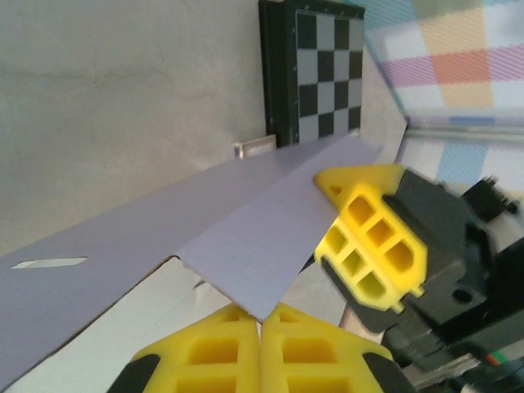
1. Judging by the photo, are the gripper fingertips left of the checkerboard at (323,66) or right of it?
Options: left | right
left
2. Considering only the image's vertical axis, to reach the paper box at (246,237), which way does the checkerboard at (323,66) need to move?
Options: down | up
down
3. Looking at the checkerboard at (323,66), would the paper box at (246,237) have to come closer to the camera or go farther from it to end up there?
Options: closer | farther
farther
